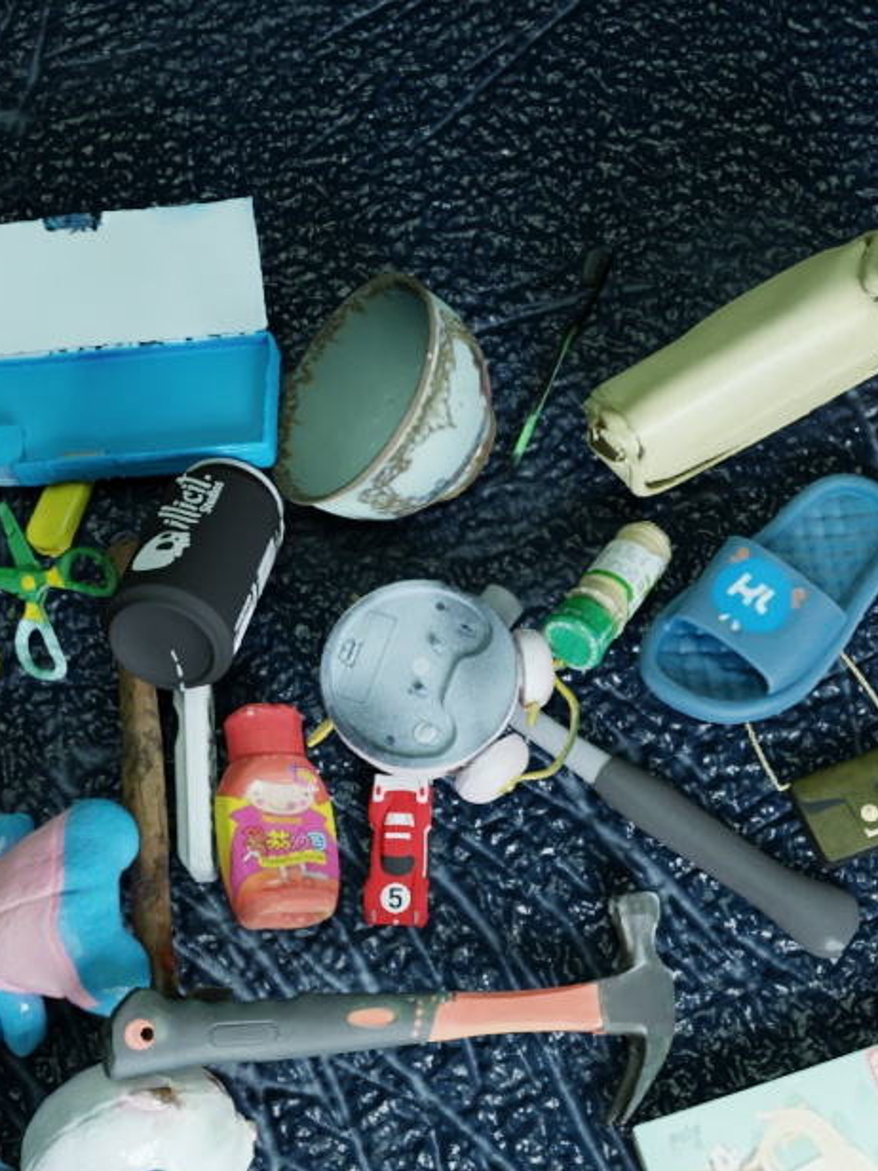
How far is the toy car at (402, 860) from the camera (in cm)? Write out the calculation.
Edges: (400, 776), (395, 925)
True size ≈ 9.1 cm
Size in the image = √((400 - 395)² + (925 - 776)²) = 149 px
Focal length ≈ 1740 px
Depth = focal length × true size / size in the image = 1740 × 9.1 / 149 = 106.3 cm
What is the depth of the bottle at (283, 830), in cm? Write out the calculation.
Edges: (264, 703), (283, 928)
True size ≈ 13.7 cm
Size in the image = √((283 - 264)² + (928 - 703)²) = 226 px
Depth = focal length × true size / size in the image = 1740 × 13.7 / 226 = 105.5 cm
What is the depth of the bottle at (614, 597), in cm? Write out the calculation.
Edges: (659, 528), (558, 667)
True size ≈ 10.7 cm
Size in the image = √((659 - 558)² + (667 - 528)²) = 172 px
Depth = focal length × true size / size in the image = 1740 × 10.7 / 172 = 108.2 cm
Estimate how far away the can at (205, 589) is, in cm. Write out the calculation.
Edges: (247, 463), (145, 682)
True size ≈ 14.8 cm
Size in the image = √((247 - 145)² + (682 - 463)²) = 242 px
Depth = focal length × true size / size in the image = 1740 × 14.8 / 242 = 106.4 cm
